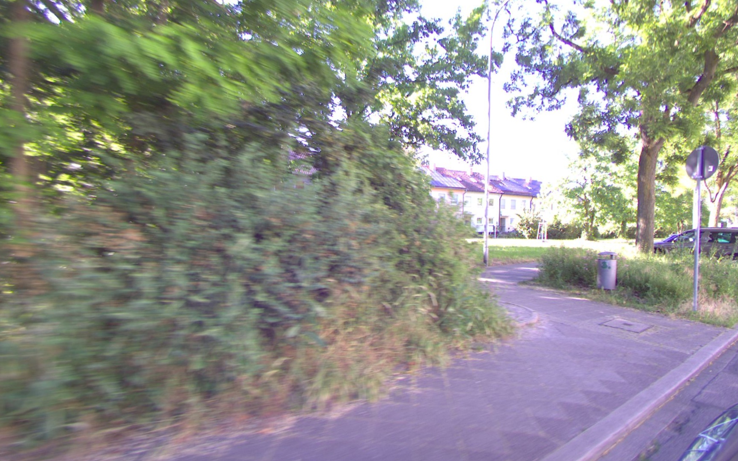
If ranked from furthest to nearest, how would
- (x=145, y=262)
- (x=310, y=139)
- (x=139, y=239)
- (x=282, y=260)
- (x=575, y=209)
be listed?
1. (x=575, y=209)
2. (x=310, y=139)
3. (x=282, y=260)
4. (x=139, y=239)
5. (x=145, y=262)

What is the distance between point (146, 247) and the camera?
3055 millimetres

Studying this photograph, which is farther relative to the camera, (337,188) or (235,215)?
(337,188)

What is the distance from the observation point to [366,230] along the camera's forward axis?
4035mm

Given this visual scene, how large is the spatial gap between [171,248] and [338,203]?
1596 millimetres

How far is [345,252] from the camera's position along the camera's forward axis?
397 centimetres

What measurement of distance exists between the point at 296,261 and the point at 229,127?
212cm

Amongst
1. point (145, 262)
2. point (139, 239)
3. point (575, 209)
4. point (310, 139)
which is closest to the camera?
point (145, 262)

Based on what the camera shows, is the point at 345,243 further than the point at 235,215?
Yes

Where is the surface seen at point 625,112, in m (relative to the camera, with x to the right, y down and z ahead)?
(6.68, -2.97, 11.01)

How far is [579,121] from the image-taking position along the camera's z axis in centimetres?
1174

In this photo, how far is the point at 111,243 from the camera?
9.82 feet

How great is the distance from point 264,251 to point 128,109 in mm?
1611

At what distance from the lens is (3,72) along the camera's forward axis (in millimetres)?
4092

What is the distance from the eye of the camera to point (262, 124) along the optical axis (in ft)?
13.8

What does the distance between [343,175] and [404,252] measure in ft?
4.23

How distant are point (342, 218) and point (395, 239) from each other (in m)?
1.34

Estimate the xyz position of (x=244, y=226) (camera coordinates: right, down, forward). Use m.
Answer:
(-0.99, -0.03, 3.39)

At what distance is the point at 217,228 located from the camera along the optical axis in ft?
10.6

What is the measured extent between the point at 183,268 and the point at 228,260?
0.32 m

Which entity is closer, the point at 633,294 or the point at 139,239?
the point at 139,239

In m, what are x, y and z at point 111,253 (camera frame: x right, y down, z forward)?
(-1.84, 0.16, 3.05)

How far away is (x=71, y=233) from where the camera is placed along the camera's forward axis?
306 cm
